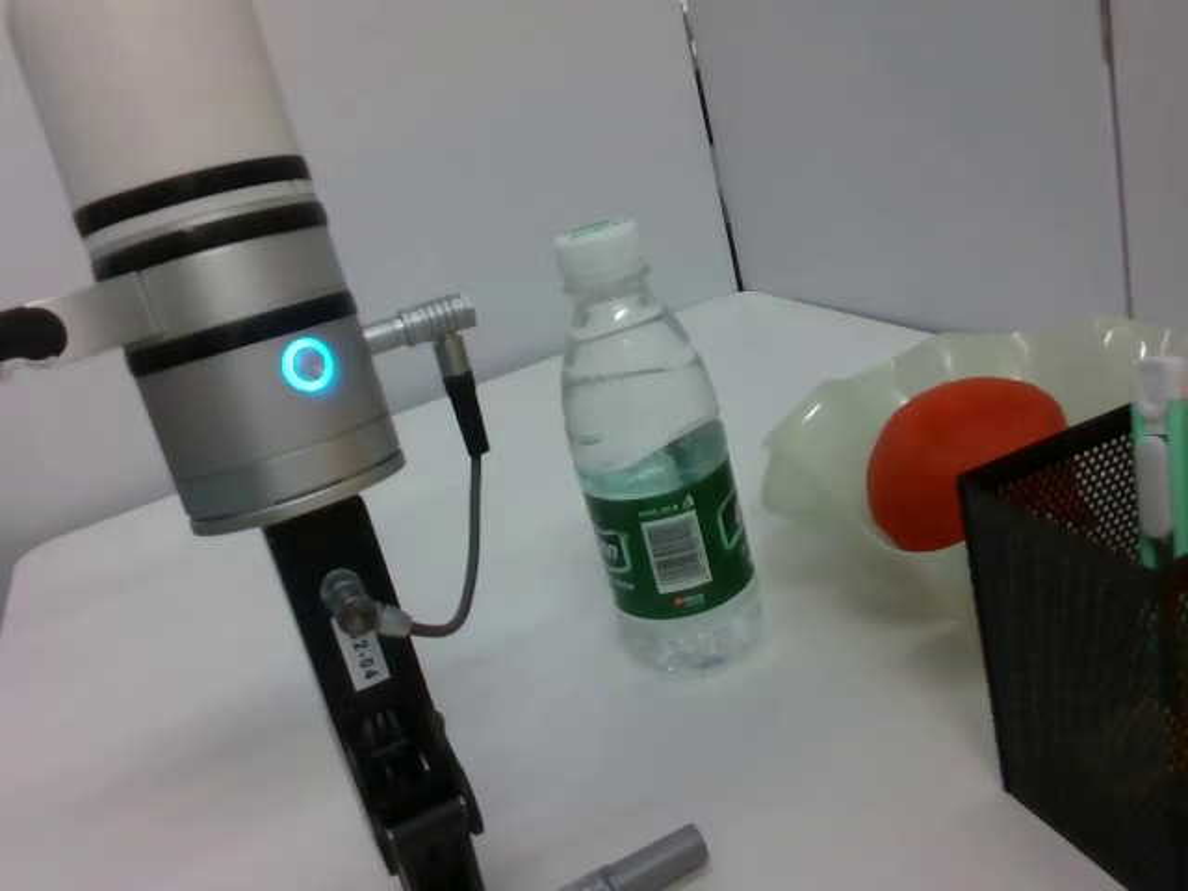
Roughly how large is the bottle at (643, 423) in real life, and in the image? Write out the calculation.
True size ≈ 17.8 cm
Edges: (596, 223), (701, 669)
Size in pixels = √((701 - 596)² + (669 - 223)²) = 458 px
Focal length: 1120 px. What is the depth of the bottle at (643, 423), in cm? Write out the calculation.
Depth = focal length · true size / size in pixels = 1120 · 17.8 / 458 = 43.5 cm
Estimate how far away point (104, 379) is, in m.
0.819
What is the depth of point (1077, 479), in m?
0.324
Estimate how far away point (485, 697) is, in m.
0.472
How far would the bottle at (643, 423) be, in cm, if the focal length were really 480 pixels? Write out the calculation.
Depth = focal length · true size / size in pixels = 480 · 17.8 / 458 = 18.7 cm
